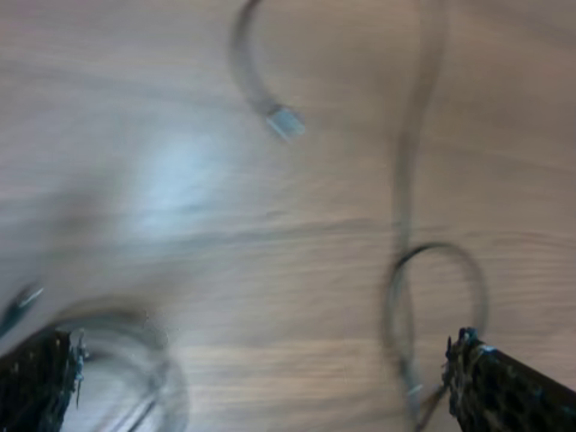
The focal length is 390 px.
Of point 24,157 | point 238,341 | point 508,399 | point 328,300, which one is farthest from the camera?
point 328,300

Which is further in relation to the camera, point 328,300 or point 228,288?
point 328,300

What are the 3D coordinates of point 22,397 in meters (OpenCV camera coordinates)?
(-0.053, 0.036, 0.074)

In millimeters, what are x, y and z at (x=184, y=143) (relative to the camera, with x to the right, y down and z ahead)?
(-86, -60, 319)

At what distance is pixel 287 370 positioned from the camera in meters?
0.358

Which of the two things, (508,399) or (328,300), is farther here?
(328,300)

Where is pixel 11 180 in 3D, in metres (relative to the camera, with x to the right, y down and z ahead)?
(-0.199, -0.026, 0.268)

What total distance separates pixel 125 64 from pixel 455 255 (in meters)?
0.380

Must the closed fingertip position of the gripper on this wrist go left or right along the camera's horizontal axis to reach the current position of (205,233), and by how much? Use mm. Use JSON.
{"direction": "left", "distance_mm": 64}

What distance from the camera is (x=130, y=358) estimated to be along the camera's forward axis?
30.2 centimetres

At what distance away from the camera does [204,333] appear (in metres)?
0.327

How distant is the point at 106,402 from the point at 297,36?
0.352 metres

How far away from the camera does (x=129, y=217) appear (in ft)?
0.989

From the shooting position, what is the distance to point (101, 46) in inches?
11.51

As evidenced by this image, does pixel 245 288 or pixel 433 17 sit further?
pixel 433 17

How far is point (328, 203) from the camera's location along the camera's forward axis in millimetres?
375

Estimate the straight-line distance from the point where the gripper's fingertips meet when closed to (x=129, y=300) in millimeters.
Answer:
241

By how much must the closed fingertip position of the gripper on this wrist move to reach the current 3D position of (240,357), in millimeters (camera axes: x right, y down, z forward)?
(-36, 90, 245)

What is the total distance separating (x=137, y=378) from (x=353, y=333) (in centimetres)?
20.3

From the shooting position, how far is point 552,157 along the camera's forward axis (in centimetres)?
50.7

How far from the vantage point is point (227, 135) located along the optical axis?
334 mm

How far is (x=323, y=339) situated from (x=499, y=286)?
239mm

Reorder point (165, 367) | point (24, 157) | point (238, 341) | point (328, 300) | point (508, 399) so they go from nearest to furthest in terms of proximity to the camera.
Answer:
point (508, 399) < point (24, 157) < point (165, 367) < point (238, 341) < point (328, 300)

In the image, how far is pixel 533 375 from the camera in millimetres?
75

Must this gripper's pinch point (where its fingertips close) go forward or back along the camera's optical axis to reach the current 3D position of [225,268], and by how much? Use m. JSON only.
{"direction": "forward", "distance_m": 0.239}

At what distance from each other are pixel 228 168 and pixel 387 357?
0.249m

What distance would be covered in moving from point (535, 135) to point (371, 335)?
0.328 meters
